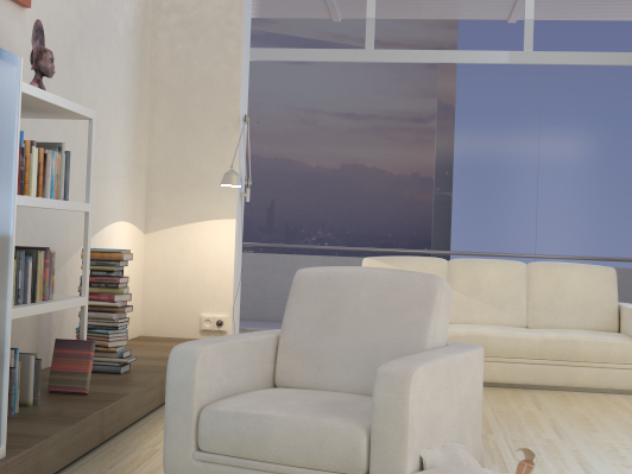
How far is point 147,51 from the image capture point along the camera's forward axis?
7.94 meters

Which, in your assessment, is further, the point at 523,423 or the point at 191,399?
the point at 523,423

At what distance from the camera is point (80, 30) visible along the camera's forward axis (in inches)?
249

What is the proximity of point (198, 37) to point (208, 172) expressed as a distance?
1.05 m

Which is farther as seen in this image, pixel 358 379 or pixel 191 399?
pixel 358 379

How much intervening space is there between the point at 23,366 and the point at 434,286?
191 cm

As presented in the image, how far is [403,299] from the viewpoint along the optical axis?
401 cm

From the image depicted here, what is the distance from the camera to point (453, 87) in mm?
10435

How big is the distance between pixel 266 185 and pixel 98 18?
902 cm

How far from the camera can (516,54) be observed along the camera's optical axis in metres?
10.4

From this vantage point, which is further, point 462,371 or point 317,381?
point 317,381

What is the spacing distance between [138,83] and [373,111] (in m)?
9.35

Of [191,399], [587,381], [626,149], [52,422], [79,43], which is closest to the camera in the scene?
[191,399]

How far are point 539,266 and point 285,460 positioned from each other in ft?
15.7

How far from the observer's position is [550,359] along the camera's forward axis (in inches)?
284

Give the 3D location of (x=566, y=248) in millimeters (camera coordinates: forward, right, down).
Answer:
(10332, 2407, 111)

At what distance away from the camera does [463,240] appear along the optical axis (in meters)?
10.4

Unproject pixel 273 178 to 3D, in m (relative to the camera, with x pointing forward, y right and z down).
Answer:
(15.71, -0.63, -0.87)

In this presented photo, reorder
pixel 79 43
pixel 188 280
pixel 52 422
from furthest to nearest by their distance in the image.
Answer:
pixel 188 280
pixel 79 43
pixel 52 422

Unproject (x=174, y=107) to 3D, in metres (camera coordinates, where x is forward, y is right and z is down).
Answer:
(8.04, -1.09, -1.00)

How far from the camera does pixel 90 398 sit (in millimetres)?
4970

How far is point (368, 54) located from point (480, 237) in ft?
6.94

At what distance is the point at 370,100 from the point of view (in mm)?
16698
